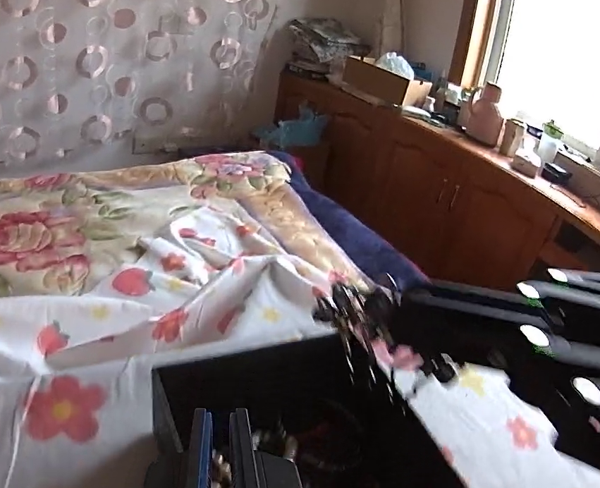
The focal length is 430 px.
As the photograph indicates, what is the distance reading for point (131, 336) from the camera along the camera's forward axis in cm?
55.7

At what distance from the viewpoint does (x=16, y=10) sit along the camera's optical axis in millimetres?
1293

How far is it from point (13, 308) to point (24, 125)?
1.427 m

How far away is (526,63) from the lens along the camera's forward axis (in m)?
1.673

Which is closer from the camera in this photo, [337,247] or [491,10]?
[337,247]

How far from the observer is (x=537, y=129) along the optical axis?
1528mm

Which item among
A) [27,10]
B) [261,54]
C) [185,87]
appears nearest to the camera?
[27,10]

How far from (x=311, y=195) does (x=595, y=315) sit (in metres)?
1.155

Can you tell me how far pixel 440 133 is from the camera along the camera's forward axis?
1.520m

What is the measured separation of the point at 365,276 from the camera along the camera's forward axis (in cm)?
98.9

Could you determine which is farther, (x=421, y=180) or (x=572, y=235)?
(x=421, y=180)

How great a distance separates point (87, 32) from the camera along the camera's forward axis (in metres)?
1.526

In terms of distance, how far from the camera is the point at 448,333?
5.13 inches

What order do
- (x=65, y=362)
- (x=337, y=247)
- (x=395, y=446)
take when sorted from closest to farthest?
1. (x=395, y=446)
2. (x=65, y=362)
3. (x=337, y=247)

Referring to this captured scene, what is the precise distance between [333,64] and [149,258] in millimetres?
1514

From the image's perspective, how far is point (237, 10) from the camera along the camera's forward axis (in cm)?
183.5

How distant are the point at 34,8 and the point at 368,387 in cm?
186.2

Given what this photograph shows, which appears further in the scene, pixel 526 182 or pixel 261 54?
pixel 261 54

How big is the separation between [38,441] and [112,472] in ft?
0.166

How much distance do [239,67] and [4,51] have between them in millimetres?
1081

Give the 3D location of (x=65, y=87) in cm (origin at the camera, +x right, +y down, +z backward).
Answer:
(-95.9, -71.7, -158.5)

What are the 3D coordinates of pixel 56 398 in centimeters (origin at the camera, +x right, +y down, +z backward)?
(-15.4, 9.5, -23.1)

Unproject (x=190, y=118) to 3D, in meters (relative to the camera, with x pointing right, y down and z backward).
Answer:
(-0.503, -0.613, -1.983)
